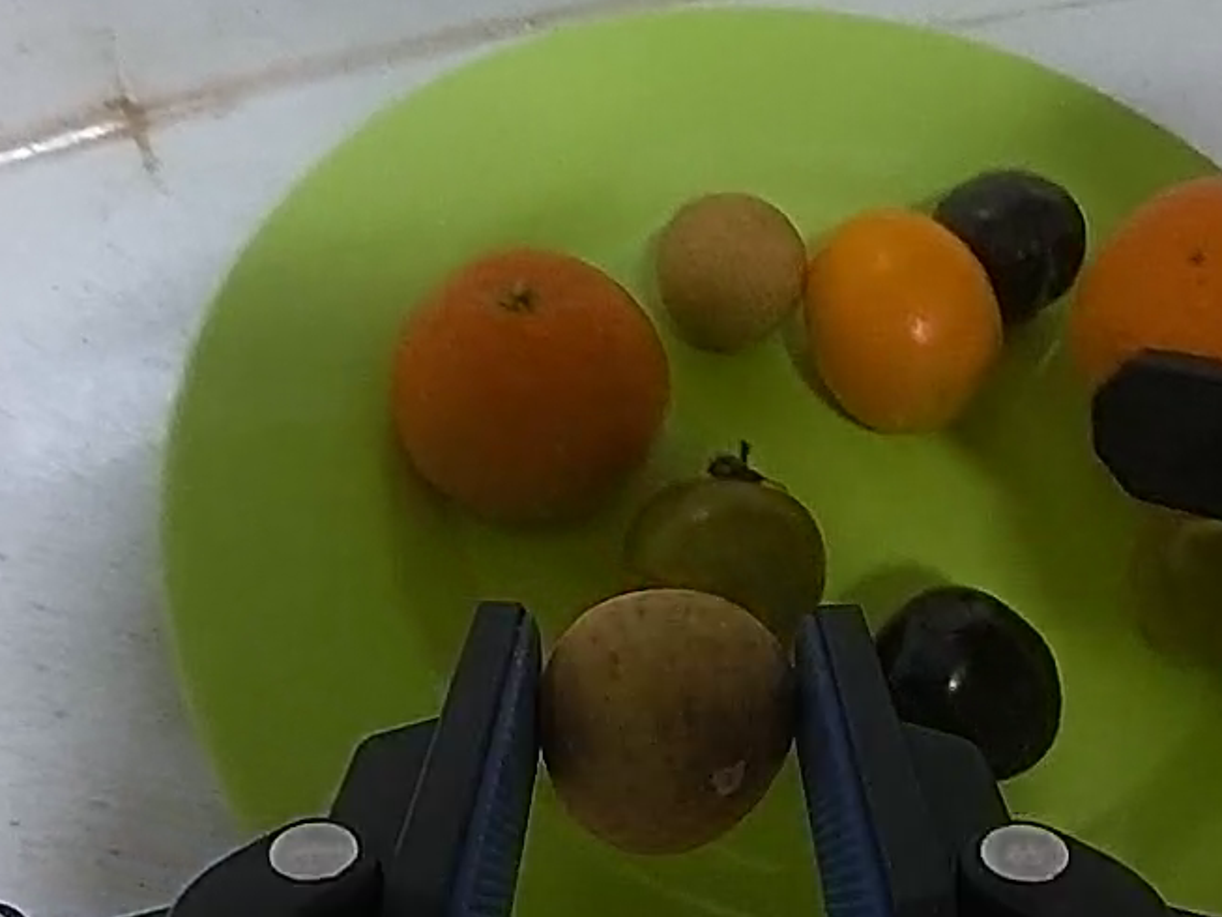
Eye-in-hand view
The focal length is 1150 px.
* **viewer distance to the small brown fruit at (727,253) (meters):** 0.187
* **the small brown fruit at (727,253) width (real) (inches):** 0.9
